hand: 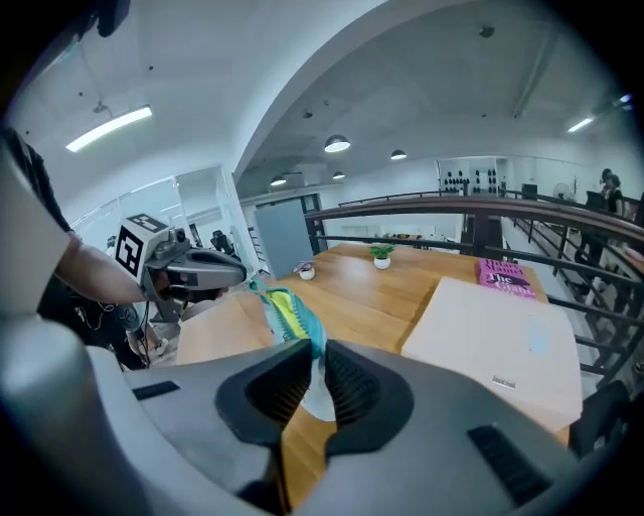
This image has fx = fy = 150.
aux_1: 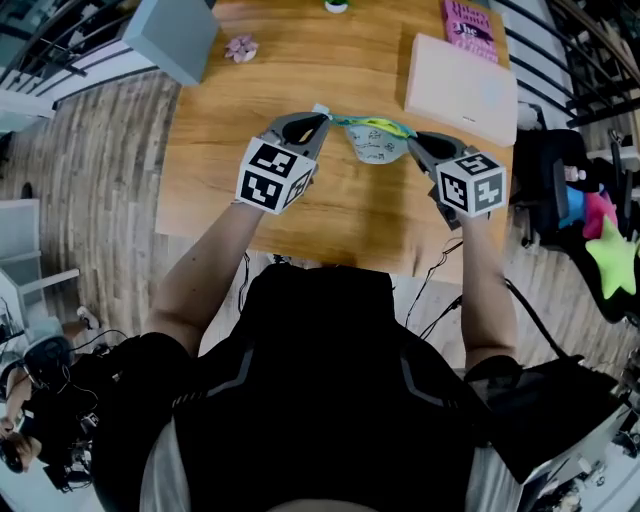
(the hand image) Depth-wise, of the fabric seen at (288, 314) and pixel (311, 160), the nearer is the fabric seen at (288, 314).
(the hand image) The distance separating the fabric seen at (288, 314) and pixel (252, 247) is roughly 3.31m.
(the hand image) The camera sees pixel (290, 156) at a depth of 4.44m.
